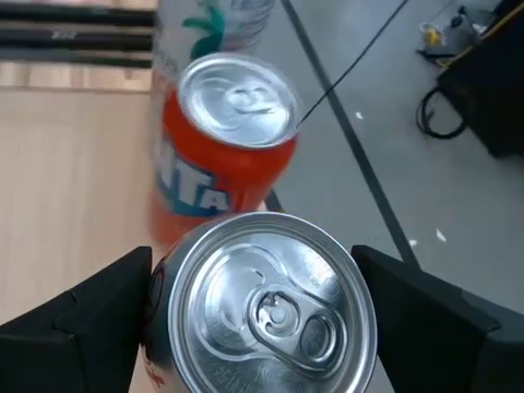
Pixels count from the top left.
Input: In which direction and by how much should the end effector translate sideways to align with the orange can at <226, 153>, in centimetres?
Output: 1.0 centimeters left
Input: In the robot's wrist image, does the tool tip move up or down to aim at the orange can at <226, 153>?
A) down
B) up
Output: B
Input: Depth reading at the silver-topped can at <258, 306>?
A) 8.6 centimeters
B) 4.0 centimeters
C) 18.6 centimeters
Output: A
Input: Compute the distance along the gripper's forward axis from the finger tips to the orange can at <226, 153>.
A) 3.3 centimeters
B) 12.5 centimeters
C) 8.0 centimeters
D) 5.2 centimeters
Output: D
